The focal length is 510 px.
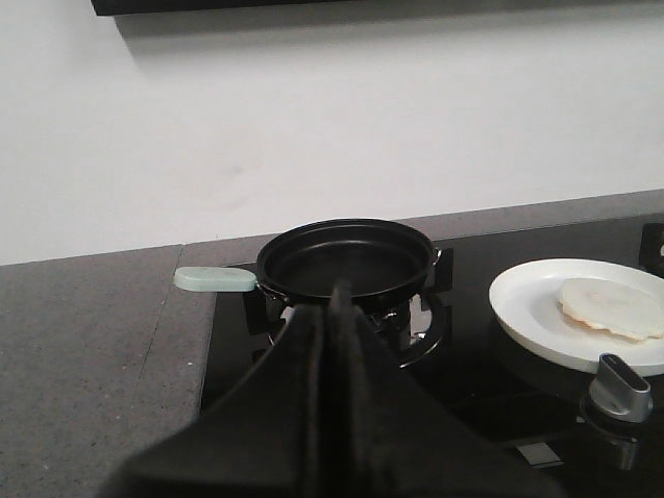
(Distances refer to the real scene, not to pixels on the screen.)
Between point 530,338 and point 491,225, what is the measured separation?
1.065 feet

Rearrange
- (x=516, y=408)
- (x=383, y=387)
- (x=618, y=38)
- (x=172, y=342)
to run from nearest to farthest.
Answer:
1. (x=383, y=387)
2. (x=516, y=408)
3. (x=172, y=342)
4. (x=618, y=38)

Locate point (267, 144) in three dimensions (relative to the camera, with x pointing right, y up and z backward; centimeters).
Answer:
(-9.1, 14.8, -71.4)

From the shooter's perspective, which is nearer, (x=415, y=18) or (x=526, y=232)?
(x=415, y=18)

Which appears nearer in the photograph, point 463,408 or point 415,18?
point 463,408

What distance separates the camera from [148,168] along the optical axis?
706 millimetres

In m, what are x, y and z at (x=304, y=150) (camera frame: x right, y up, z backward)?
(-0.039, 0.141, -0.726)

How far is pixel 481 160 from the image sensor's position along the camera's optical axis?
0.769m

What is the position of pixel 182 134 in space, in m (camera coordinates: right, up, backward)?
(-0.203, 0.155, -0.692)

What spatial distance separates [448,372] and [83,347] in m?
0.365

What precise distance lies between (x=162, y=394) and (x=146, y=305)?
171 millimetres

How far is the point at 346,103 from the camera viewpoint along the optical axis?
702 millimetres

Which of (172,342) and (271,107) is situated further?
(271,107)

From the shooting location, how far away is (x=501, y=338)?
49.2 centimetres

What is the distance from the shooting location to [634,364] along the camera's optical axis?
433 millimetres

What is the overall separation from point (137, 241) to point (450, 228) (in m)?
0.459

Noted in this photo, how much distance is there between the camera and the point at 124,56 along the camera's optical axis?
635 millimetres

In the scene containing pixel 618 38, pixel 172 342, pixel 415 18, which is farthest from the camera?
pixel 618 38

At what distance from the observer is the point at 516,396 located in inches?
16.55

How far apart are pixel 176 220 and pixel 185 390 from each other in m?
0.345

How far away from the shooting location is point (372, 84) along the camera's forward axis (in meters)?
0.694

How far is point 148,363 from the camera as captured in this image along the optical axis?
500 millimetres

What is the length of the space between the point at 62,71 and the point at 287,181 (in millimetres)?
317
